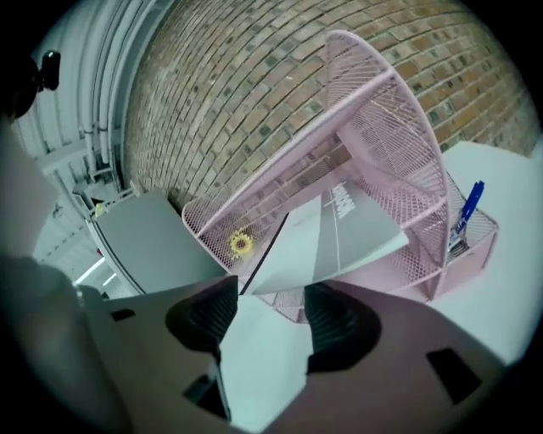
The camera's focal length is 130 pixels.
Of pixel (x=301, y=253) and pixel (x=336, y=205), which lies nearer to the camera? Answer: For pixel (x=301, y=253) versus pixel (x=336, y=205), closer to the camera is pixel (x=301, y=253).
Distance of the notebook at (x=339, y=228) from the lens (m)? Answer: From the lens, the notebook at (x=339, y=228) is about 0.105 m away.
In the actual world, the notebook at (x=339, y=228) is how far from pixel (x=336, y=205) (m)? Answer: A string stretched from the notebook at (x=339, y=228) to pixel (x=336, y=205) would measure 0.053 m.
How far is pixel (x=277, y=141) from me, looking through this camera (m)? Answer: Seen from the camera, pixel (x=277, y=141) lies at a depth of 0.414 m.
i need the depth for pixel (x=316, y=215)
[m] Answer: From the viewpoint of this photo, pixel (x=316, y=215) is 0.167 m away.
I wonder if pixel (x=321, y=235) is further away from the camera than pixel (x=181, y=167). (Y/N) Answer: N
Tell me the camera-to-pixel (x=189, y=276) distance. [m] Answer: The distance between the lens and pixel (x=189, y=276) is 0.660 m.
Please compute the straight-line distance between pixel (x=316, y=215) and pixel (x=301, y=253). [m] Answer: As the crow flies, pixel (x=316, y=215) to pixel (x=301, y=253) is 0.069 m.
